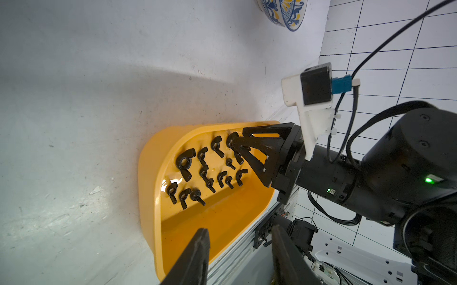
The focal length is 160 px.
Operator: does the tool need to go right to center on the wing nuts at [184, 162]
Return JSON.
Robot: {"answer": false}
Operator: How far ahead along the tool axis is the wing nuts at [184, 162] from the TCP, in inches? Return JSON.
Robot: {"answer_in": 4.5}
